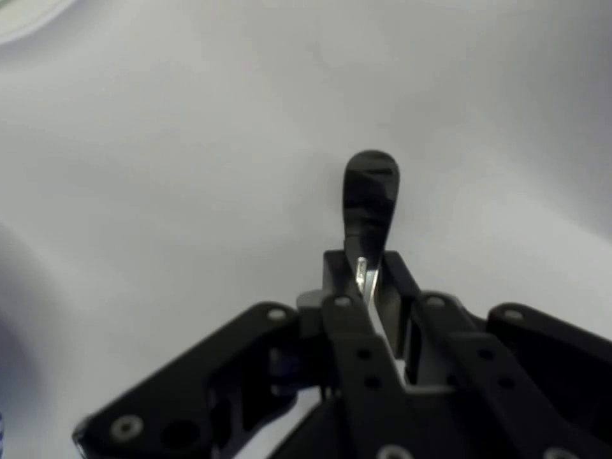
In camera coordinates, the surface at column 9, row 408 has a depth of 22.9 centimetres.
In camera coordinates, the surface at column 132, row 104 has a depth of 17.7 centimetres.
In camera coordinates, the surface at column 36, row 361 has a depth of 21.9 centimetres.
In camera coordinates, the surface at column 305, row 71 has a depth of 17.3 centimetres.
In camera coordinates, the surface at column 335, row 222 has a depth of 19.4 centimetres.
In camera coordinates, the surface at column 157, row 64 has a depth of 17.2 centimetres.
